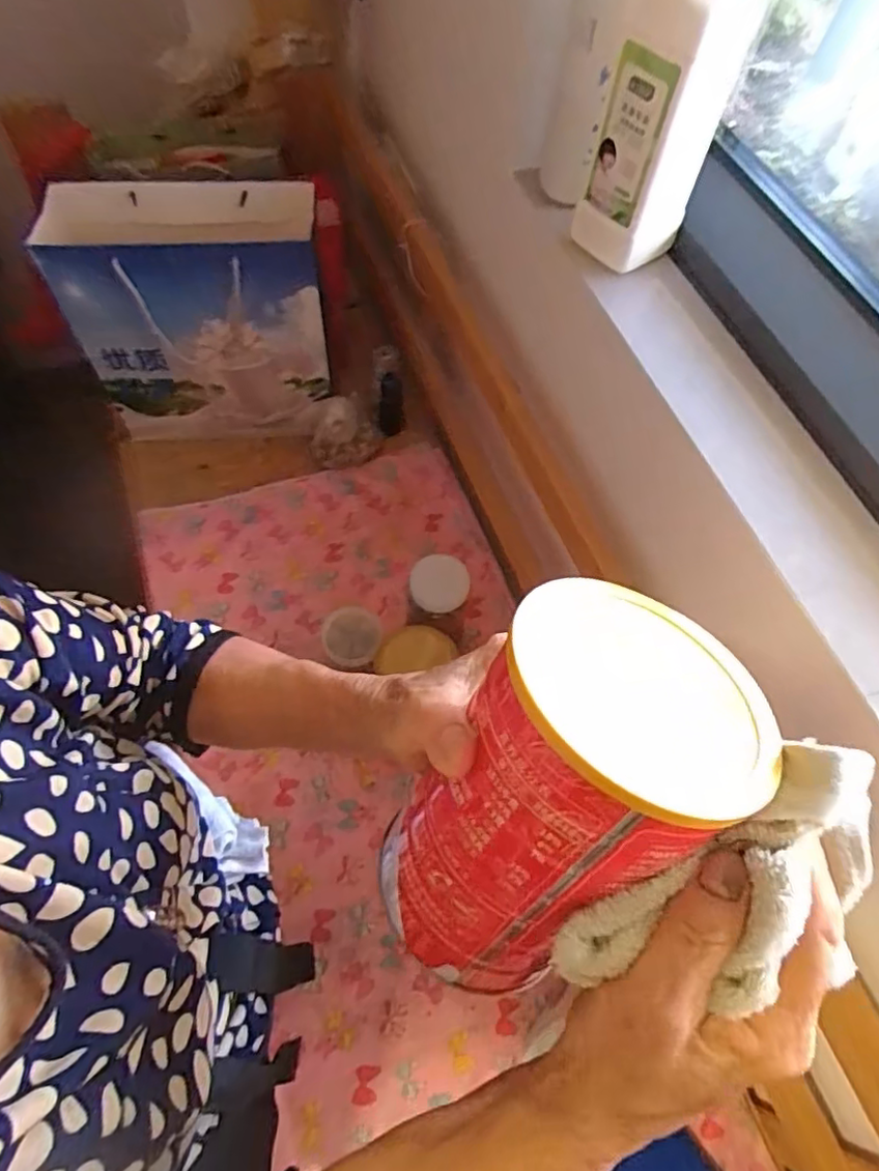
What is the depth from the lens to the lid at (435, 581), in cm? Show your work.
Edges: (440, 553), (440, 616)
True size across the line of sight: about 7.4 cm
Size in pixels = 616 - 553 = 63 px
Focal length: about 640 px
Depth = focal length * true size / size in pixels = 640 * 7.4 / 63 = 75.2 cm
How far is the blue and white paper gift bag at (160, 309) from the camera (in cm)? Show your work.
Edges: (30, 255), (316, 255)
True size across the line of sight: about 41.4 cm
Size in pixels = 316 - 30 = 286 px
Depth = focal length * true size / size in pixels = 640 * 41.4 / 286 = 92.6 cm
